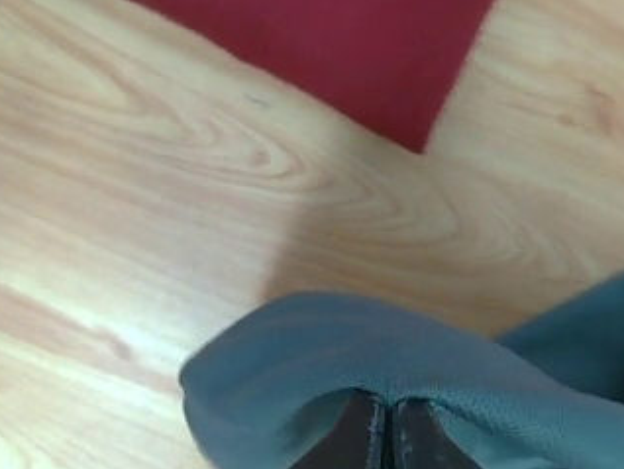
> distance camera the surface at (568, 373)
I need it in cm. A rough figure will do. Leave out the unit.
38
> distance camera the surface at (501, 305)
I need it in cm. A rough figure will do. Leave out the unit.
39
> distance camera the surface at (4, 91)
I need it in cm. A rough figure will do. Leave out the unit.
37
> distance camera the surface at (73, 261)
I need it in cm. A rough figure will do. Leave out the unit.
38
